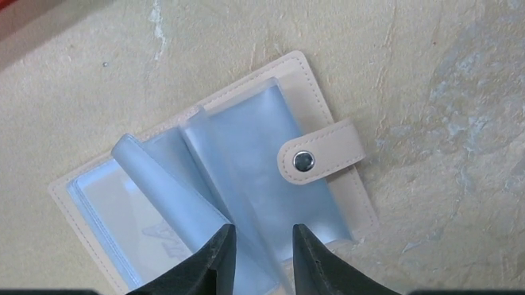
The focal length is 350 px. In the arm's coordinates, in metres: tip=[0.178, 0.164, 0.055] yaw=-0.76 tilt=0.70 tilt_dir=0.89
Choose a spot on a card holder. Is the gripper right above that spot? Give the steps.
Card holder: at (213, 162)
Where the gripper would land: (269, 211)
Gap right in the image ≈ -0.029 m
Gap up in the image ≈ 0.026 m
Image right, in the arm's axes = (cos(yaw), sin(yaw)) = (cos(-0.76), sin(-0.76)) = (0.725, -0.689)
Image up, in the arm's axes = (-sin(yaw), cos(yaw)) = (0.689, 0.725)
Move = gap right × image right + gap up × image up = -0.029 × (0.725, -0.689) + 0.026 × (0.689, 0.725) = (-0.003, 0.039) m
Target = tip + move = (0.178, 0.164) + (-0.003, 0.039) = (0.175, 0.203) m
Distance to move = √((-0.003)² + 0.039²) = 0.039 m
Lined up (within 0.02 m)? 0.039 ≥ 0.02, so no
